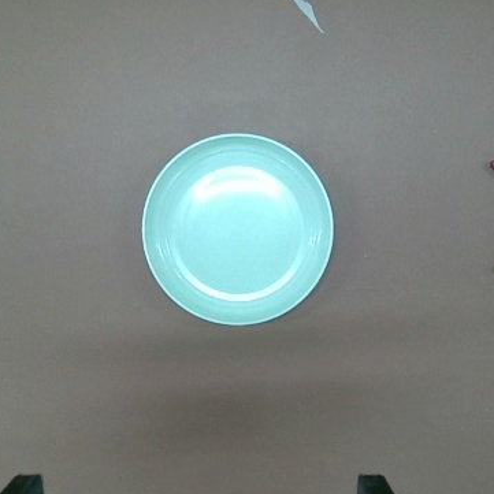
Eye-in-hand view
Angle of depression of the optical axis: 87 degrees
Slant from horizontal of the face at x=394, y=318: 0 degrees
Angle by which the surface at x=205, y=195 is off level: 4 degrees
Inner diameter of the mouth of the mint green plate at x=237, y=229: 0.18 metres
